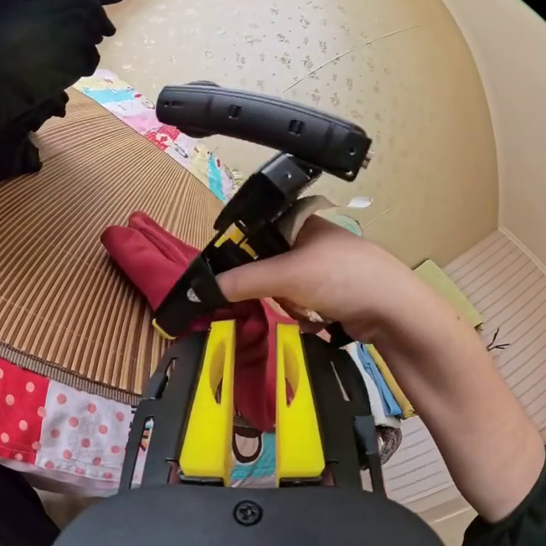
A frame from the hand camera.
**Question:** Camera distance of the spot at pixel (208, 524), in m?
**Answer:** Approx. 0.030 m.

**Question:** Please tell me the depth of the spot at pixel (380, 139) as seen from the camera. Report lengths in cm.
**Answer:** Approx. 141.1 cm.

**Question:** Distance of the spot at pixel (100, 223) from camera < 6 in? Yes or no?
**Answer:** No.

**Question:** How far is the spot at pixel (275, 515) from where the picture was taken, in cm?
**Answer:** Approx. 3.3 cm.

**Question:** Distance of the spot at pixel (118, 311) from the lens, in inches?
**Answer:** Approx. 8.4 in.

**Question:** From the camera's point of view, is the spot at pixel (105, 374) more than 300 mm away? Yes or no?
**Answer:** No.

